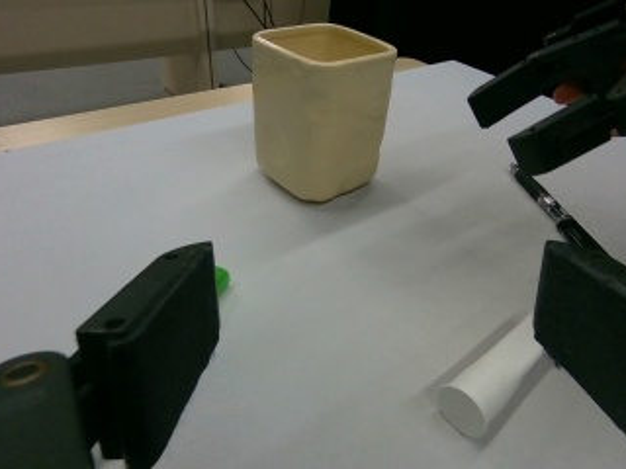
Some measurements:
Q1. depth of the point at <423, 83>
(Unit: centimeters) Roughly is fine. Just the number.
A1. 58

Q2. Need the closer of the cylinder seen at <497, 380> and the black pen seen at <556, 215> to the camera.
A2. cylinder

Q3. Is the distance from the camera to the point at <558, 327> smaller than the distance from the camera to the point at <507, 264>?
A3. Yes

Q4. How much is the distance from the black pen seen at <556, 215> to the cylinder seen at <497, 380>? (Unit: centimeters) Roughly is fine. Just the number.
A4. 20

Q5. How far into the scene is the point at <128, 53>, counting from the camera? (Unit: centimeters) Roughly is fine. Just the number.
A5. 167

